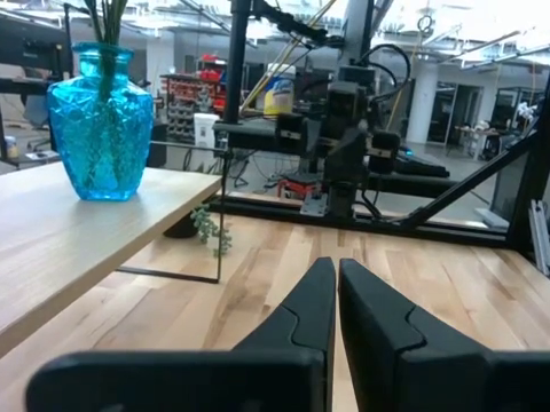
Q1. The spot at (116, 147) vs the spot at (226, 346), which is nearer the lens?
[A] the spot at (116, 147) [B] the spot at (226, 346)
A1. [A] the spot at (116, 147)

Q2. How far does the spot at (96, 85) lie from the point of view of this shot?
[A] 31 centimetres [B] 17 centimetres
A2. [A] 31 centimetres

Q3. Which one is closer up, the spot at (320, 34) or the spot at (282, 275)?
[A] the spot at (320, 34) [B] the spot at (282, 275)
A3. [B] the spot at (282, 275)

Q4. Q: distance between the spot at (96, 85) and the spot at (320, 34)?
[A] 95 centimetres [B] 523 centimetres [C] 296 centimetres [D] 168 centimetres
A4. [A] 95 centimetres

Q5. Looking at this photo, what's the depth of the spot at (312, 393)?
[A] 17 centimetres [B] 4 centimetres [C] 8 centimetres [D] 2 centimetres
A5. [B] 4 centimetres

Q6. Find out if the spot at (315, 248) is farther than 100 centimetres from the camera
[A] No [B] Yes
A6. [A] No

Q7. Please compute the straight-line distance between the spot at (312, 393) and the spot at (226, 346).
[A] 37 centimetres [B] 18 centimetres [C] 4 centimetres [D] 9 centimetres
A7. [A] 37 centimetres

